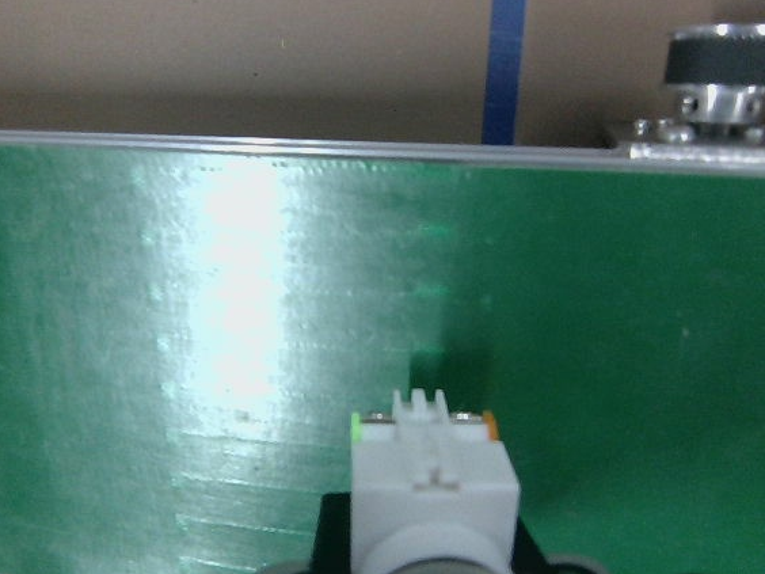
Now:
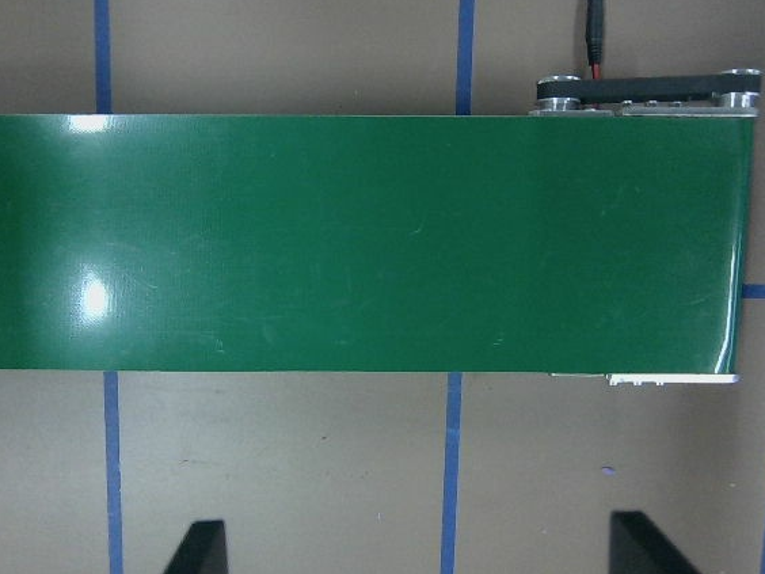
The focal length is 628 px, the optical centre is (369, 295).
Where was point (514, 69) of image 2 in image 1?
out of view
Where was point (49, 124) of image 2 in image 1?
out of view
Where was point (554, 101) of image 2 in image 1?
[709, 92]
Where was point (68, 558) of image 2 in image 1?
out of view
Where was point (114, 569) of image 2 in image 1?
out of view
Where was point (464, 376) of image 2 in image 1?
hidden
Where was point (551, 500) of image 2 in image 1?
out of view
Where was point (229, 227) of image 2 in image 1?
out of view
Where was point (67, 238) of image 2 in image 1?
out of view
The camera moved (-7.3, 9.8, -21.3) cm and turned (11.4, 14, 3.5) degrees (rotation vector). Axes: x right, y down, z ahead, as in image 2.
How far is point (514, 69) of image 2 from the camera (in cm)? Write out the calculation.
In image 1: out of view, so can't triangulate
Depth by eye: about 41.8 cm
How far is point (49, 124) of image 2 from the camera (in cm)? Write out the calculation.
In image 1: out of view, so can't triangulate
Depth by eye: about 35.5 cm
